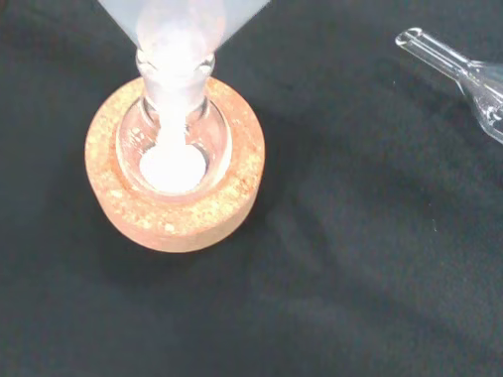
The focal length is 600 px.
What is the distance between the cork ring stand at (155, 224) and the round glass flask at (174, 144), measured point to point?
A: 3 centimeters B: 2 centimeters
A
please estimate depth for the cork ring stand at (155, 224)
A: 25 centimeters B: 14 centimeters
A
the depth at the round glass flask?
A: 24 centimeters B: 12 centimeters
A
